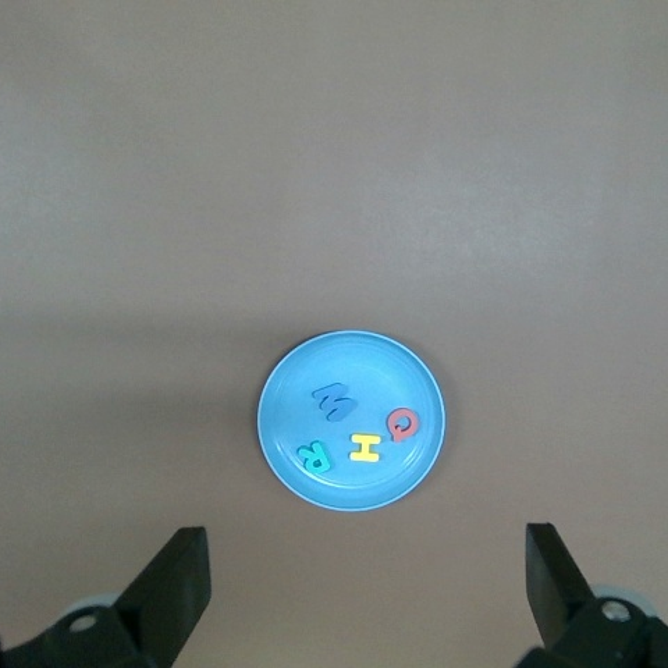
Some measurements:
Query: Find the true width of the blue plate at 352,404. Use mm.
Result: I'd estimate 197 mm.
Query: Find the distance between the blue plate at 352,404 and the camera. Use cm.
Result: Looks like 58.5 cm.
